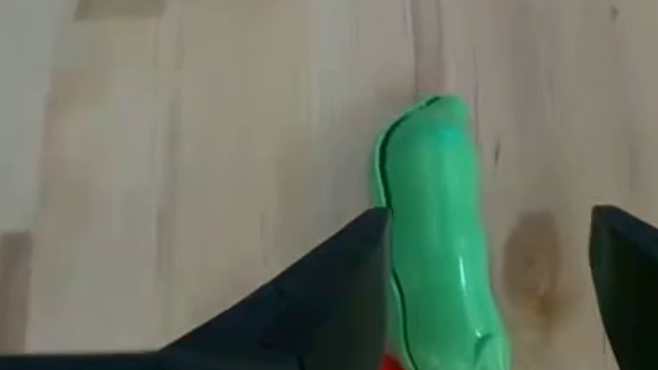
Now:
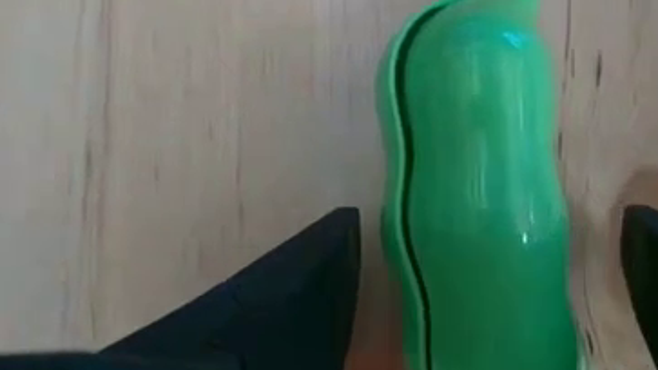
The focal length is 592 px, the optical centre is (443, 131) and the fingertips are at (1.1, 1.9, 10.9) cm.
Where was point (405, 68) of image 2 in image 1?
[385, 155]
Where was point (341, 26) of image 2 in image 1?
[328, 135]
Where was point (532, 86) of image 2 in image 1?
[464, 164]
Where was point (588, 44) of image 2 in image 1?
[490, 135]
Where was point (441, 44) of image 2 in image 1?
[408, 139]
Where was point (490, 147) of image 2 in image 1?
[440, 204]
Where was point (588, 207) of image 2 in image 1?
[492, 240]
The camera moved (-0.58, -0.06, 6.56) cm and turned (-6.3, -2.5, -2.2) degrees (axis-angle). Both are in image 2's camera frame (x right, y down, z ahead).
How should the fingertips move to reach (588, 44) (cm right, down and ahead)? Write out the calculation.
Match in image 1: (490, 135)
Lens distortion: small
Without the rotation = (490, 135) rotated by (6.3, 2.5, 2.2) degrees = (517, 72)
Shift in x = 517 - 588 = -71 px
Pixels from centre = 517 - 443 = 74 px
Depth = (focal length * move right - pixels from centre * move ahead) / shift = (592 * (-0.58) - 74 * 6.56) / (-71) = (-343.36 - 485.44) / (-71) = -828.8 / (-71) = 11.7 cm
Right of the camera = (x - centre x) * depth / focal length = (588 - 443) * 11.7 / 592 = 2.9 cm
Down from the camera = (y - centre y) * depth / focal length = (44 - 131) * 11.7 / 592 = -1.7 cm
From the fingertips = (right, down, depth) - fingertips = (2.9, -1.7, 11.7) - (1.1, 1.9, 10.9) = (1.8, -3.6, 0.8) cm
Would closing now pinch that exact spot? no
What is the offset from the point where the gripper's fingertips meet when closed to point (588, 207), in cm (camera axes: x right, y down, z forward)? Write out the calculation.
Match in image 1: (492, 240)
Lens distortion: small
Without the rotation = (492, 240) rotated by (6.3, 2.5, 2.2) degrees = (514, 176)
Shift in x = 514 - 588 = -74 px
Pixels from centre = 514 - 443 = 71 px
Depth = (focal length * move right - pixels from centre * move ahead) / shift = (592 * (-0.58) - 71 * 6.56) / (-74) = (-343.36 - 465.76) / (-74) = -809.12 / (-74) = 10.9 cm
Right of the camera = (x - centre x) * depth / focal length = (588 - 443) * 10.9 / 592 = 2.7 cm
Down from the camera = (y - centre y) * depth / focal length = (207 - 131) * 10.9 / 592 = 1.4 cm
From the fingertips = (right, down, depth) - fingertips = (2.7, 1.4, 10.9) - (1.1, 1.9, 10.9) = (1.6, -0.5, 0.0) cm
Would closing now pinch that exact spot? yes
